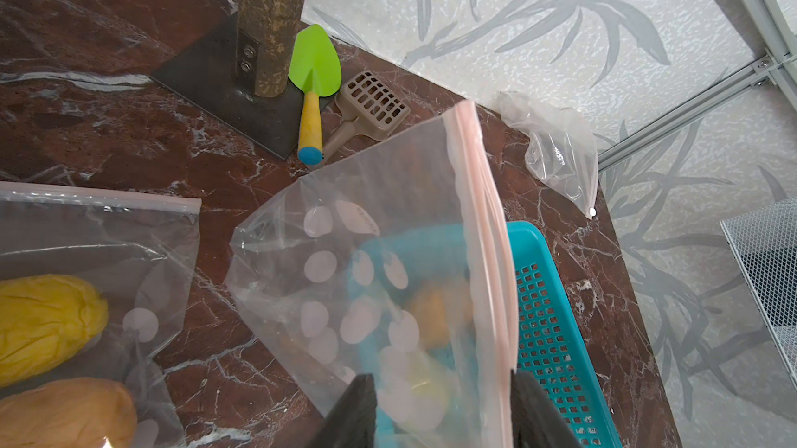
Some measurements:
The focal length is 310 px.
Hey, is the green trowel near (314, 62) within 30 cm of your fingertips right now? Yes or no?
no
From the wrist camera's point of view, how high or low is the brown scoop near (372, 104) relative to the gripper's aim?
1.7 cm up relative to the gripper axis.
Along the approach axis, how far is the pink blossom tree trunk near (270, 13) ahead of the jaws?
Still 26.5 cm.
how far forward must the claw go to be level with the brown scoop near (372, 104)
39.5 cm from the fingertips.
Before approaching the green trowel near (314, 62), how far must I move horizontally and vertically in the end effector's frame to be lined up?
Shift 17.3 cm to the left and 6.8 cm up.
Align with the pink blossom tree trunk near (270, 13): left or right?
I'd say left.
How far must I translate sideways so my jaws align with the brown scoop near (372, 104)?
From here, 10.0 cm to the left.
